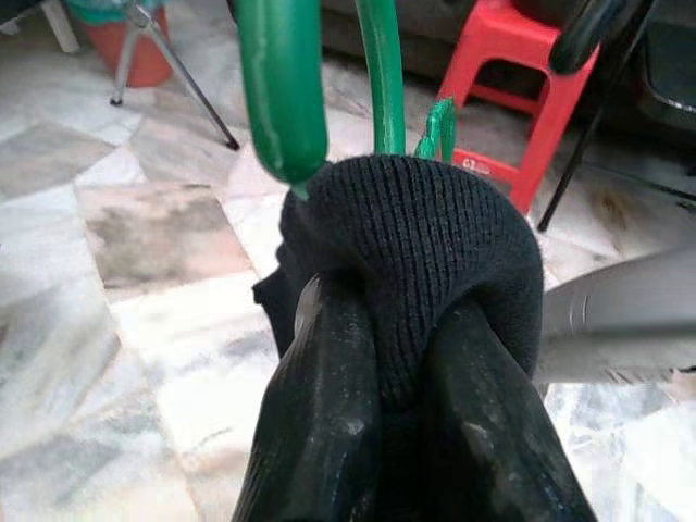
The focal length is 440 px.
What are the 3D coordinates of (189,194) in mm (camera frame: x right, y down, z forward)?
(-414, -170, 1112)

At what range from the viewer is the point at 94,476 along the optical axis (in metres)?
0.74

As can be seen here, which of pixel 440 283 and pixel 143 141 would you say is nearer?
pixel 440 283

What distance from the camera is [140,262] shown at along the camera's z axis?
0.99 meters

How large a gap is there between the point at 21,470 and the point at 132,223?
538 millimetres

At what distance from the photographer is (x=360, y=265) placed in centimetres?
6.9

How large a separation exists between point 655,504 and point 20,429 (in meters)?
1.16

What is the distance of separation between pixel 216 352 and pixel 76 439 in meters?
0.28

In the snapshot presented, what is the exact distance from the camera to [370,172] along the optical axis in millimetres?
68

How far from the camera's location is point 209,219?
1.08 meters

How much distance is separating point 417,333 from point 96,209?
1.18 metres

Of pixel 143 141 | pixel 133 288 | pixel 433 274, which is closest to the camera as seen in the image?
pixel 433 274

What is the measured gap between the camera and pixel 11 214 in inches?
39.82

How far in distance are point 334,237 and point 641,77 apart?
104.6 centimetres

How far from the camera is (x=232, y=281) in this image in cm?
99.0

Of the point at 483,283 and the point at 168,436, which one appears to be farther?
the point at 168,436

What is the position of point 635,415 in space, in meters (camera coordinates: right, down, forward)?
(0.579, 0.317, 0.888)

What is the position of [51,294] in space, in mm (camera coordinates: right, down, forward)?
(-637, 70, 921)

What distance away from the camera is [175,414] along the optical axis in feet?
2.67

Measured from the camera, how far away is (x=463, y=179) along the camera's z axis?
2.69 inches

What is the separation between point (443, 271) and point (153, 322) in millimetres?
959

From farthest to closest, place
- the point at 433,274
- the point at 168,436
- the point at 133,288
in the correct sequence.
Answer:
the point at 133,288 → the point at 168,436 → the point at 433,274

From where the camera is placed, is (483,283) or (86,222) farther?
(86,222)
